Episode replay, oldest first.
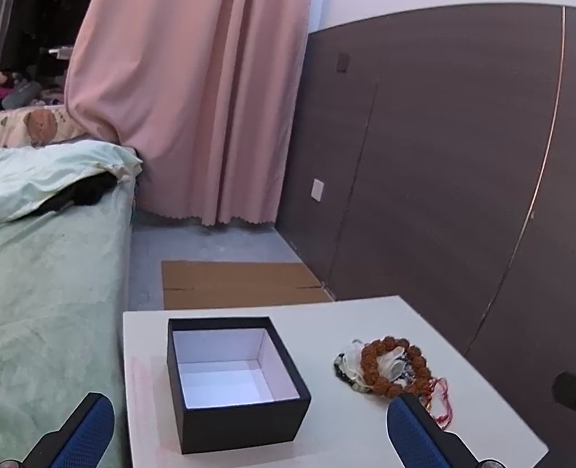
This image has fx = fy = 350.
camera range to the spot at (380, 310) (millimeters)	511
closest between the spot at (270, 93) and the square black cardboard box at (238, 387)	square black cardboard box at (238, 387)
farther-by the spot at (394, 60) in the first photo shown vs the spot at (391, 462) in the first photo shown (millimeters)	827
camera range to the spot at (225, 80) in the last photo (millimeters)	1519
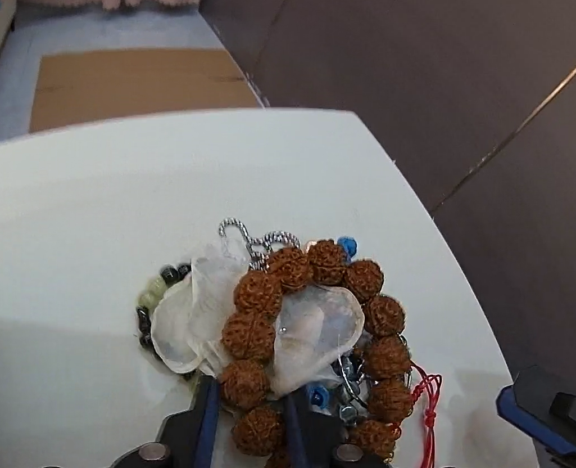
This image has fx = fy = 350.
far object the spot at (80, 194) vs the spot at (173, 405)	spot at (80, 194)
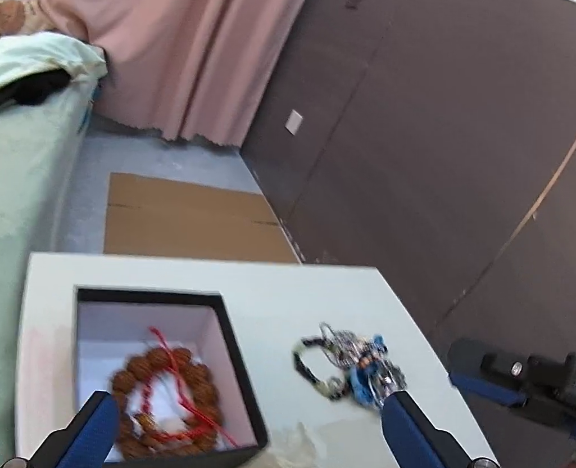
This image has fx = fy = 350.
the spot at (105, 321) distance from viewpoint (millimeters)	207
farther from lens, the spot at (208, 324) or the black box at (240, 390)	spot at (208, 324)
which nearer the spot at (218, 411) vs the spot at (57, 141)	spot at (218, 411)
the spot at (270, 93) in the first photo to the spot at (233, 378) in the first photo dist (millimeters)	1591
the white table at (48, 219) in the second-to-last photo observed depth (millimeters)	131
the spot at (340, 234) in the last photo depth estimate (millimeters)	1094
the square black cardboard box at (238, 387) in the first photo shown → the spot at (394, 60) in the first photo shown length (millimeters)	1174
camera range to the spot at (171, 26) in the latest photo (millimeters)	1237
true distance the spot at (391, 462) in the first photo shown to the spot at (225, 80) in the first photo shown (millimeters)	1618
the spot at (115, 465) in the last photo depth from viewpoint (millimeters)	118
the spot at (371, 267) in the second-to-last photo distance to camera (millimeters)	136
